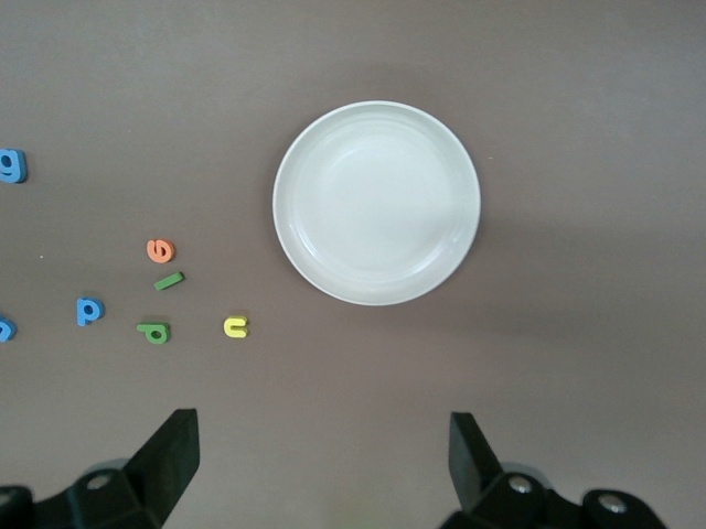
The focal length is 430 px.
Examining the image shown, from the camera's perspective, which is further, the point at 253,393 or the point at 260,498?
the point at 260,498

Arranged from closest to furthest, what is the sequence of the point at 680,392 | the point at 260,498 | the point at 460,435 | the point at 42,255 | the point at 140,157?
the point at 460,435, the point at 140,157, the point at 42,255, the point at 680,392, the point at 260,498

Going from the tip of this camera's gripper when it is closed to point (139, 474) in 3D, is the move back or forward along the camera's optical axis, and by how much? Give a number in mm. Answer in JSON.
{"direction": "back", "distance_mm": 51}

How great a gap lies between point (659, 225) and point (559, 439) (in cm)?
27.2

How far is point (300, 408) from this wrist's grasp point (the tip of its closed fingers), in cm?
36.8

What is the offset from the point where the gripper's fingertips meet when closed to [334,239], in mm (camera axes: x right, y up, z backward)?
(-11, 87, -277)

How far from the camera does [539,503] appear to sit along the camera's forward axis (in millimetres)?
98

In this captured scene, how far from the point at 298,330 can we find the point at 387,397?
0.133 meters

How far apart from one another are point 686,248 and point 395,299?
30.8cm

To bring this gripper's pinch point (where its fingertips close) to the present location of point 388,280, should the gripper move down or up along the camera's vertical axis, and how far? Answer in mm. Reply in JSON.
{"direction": "up", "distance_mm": 45}

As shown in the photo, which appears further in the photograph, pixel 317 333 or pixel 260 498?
pixel 260 498

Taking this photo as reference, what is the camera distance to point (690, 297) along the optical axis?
45.5cm

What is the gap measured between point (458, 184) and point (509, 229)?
7.7 centimetres

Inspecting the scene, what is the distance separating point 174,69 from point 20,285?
299 mm

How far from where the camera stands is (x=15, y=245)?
45.6cm

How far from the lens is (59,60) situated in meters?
0.399

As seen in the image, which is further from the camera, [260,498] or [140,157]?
[260,498]

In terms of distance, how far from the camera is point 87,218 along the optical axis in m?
0.445

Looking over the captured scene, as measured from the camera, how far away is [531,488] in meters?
0.102

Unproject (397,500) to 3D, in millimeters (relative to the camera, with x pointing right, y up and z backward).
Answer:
(54, -304, -548)

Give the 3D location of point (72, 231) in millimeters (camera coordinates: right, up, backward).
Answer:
(-301, 36, -450)

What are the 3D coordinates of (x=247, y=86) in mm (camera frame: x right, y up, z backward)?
(-102, 170, -402)

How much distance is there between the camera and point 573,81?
0.394 meters

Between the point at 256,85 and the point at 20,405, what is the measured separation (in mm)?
481

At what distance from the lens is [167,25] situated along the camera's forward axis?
388 mm

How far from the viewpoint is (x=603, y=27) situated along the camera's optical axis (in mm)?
380

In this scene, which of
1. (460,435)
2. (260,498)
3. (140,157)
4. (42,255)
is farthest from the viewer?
(260,498)
